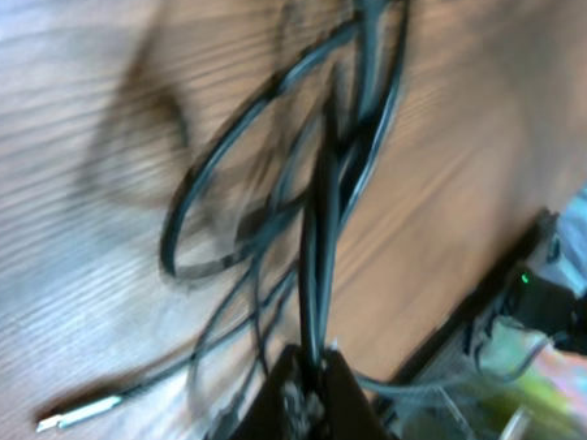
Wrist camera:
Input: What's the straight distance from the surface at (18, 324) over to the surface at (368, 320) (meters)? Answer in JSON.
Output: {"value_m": 0.245}
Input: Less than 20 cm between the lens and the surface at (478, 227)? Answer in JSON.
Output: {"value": false}
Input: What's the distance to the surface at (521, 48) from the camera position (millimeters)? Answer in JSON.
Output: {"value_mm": 337}
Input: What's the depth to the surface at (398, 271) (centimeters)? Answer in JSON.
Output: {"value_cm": 33.9}
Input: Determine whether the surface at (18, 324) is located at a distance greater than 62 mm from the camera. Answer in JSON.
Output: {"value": true}
